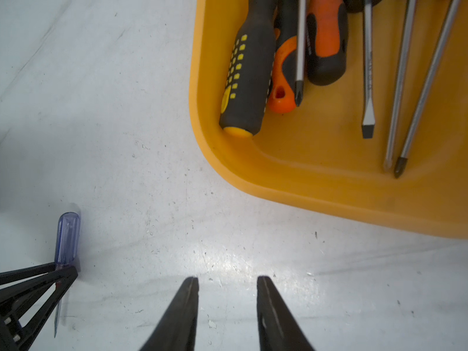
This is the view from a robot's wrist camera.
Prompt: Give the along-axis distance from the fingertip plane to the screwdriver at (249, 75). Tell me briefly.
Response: Around 0.065 metres to go.

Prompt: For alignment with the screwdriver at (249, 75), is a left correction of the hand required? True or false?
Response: False

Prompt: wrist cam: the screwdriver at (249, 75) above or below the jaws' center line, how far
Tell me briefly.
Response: Estimate: 0.086 metres up.

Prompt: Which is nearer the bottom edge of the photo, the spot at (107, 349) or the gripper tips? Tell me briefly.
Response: The spot at (107, 349) is closer to the bottom edge than the gripper tips.

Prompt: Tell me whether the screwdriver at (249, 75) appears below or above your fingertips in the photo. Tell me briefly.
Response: In the photo, the screwdriver at (249, 75) is above the fingertips.

